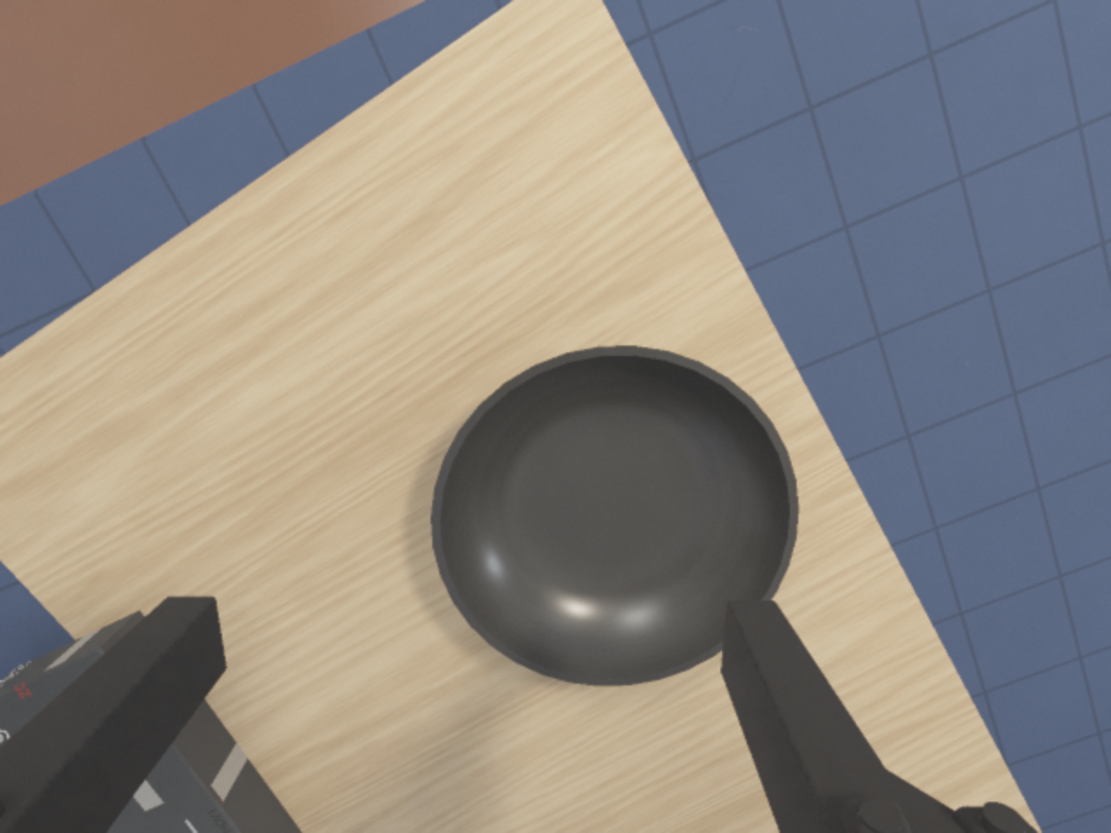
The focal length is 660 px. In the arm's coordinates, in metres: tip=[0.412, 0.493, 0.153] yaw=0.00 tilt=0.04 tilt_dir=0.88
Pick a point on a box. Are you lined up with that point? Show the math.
Box: pixel (188, 774)
Spot straight below the gripper: (500, 472)
Gap right in the image ~ -0.112 m
Gap up in the image ~ -0.107 m
Image right, in the arm's axes = (cos(yaw), sin(yaw)) = (cos(0.00), sin(0.00)) = (1.000, 0.000)
Image up, in the arm's axes = (-sin(yaw), cos(yaw)) = (0.000, 1.000)
Move = gap right * image right + gap up * image up = -0.112 * (1.000, 0.000) + (-0.107) * (0.000, 1.000) = (-0.112, -0.107) m
New position = tip + move = (0.412, 0.493) + (-0.112, -0.107) = (0.300, 0.386) m
Length of the move = sqrt((-0.112)**2 + (-0.107)**2) = 0.155 m
Lined up (within 0.02 m)? 0.155 >= 0.02, so no
